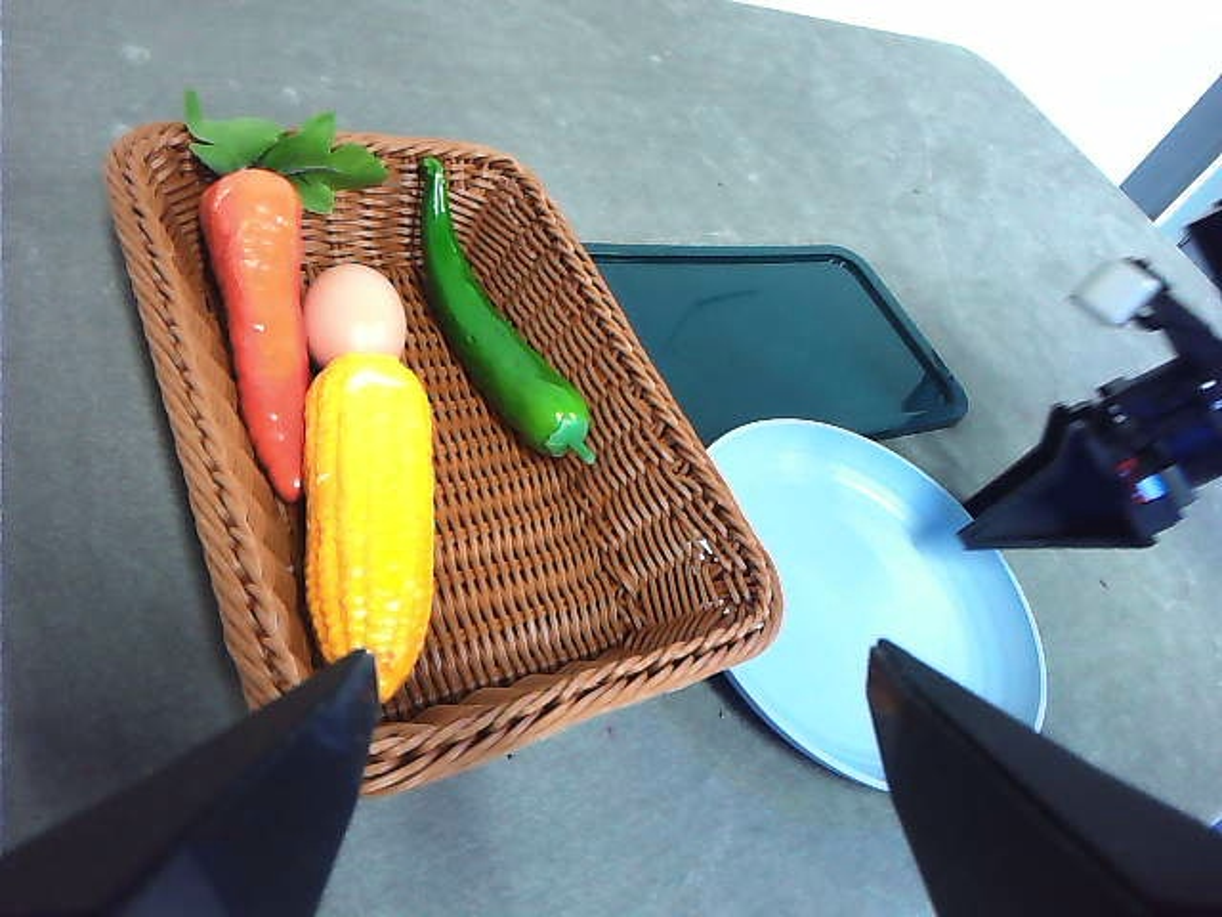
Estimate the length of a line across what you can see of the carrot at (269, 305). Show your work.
Actual size ~ 13.0 cm
Endpoints: (242, 170), (303, 475)
Size in the image = sqrt((303 - 242)**2 + (475 - 170)**2) = 311 px
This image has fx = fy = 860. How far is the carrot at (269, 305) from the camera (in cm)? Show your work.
Depth = focal length * actual size / size in the image = 860 * 13.0 / 311 = 35.9 cm
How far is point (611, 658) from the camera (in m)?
0.328
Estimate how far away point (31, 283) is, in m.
0.371
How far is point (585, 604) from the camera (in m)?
0.367
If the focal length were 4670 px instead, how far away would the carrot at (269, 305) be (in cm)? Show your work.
Depth = focal length * actual size / size in the image = 4670 * 13.0 / 311 = 195.2 cm
